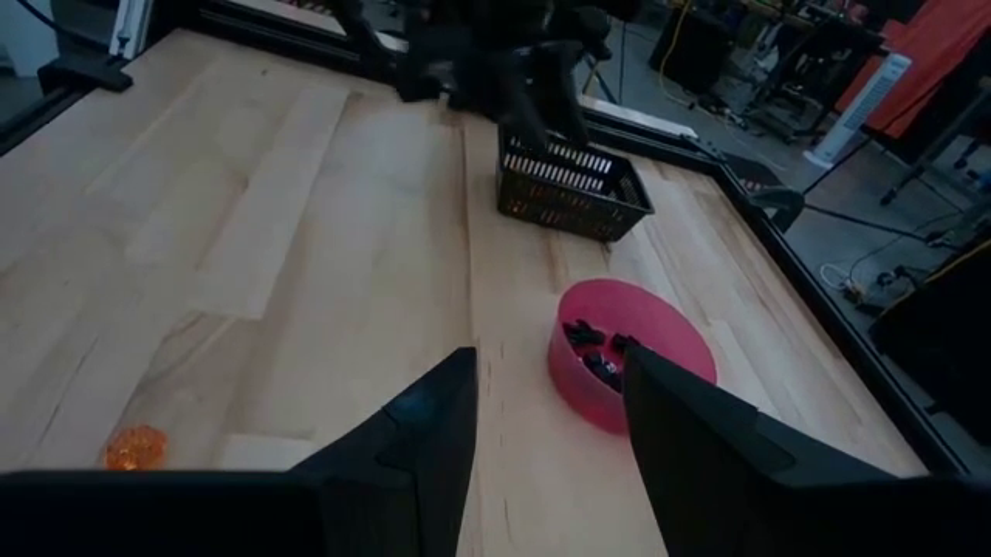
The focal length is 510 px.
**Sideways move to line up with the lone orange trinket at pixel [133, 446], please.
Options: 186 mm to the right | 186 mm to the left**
186 mm to the left

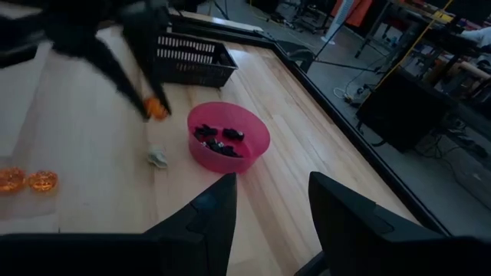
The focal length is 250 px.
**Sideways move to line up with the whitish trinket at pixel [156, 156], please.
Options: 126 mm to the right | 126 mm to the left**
126 mm to the left

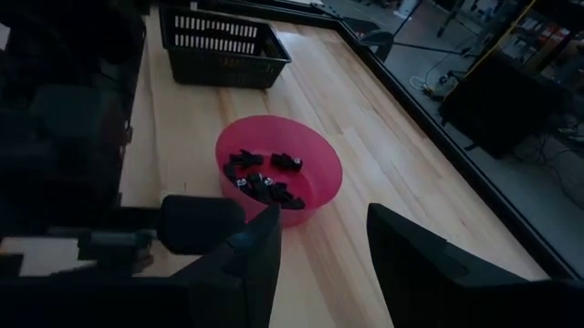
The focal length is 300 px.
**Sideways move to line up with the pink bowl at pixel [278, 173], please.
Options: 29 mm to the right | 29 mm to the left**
29 mm to the left

